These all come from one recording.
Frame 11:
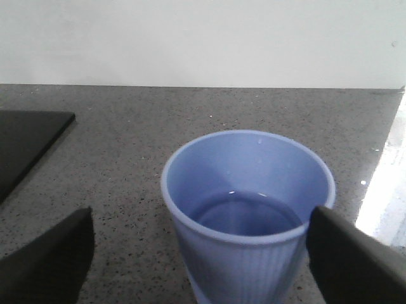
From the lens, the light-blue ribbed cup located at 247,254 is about 12.7 cm away.
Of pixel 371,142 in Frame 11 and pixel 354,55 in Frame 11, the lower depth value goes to pixel 371,142 in Frame 11.
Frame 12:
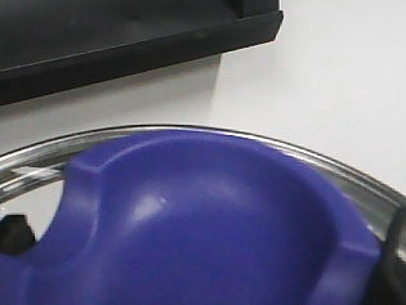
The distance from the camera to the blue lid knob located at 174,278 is 11.0 cm.
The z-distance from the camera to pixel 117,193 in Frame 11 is 30.4 cm.
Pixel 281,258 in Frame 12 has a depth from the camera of 11.2 cm.
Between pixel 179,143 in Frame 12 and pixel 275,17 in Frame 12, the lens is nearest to pixel 179,143 in Frame 12.
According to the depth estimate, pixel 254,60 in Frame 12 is 54.8 cm from the camera.
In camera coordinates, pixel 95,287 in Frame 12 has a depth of 10.6 cm.
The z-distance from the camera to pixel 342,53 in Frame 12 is 60.0 cm.
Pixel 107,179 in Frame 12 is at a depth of 11.8 cm.
